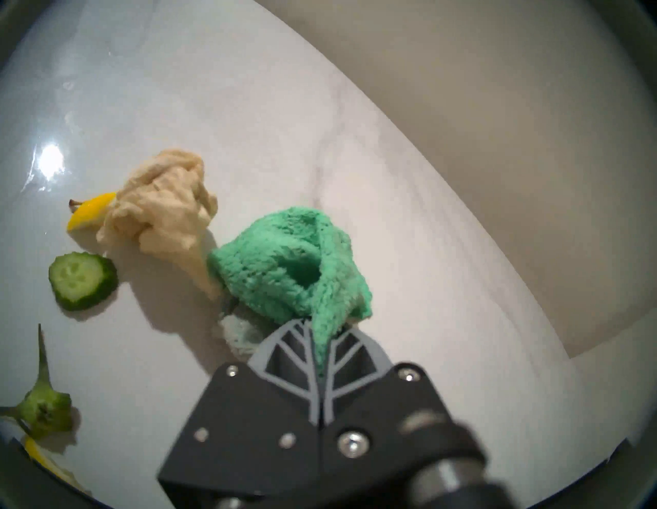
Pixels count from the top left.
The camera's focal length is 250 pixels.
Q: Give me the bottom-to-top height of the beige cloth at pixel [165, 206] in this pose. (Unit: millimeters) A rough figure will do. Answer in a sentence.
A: It's 47 millimeters tall.
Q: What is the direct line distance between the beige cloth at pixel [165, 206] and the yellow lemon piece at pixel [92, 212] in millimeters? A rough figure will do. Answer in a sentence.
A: The distance is about 48 millimeters.
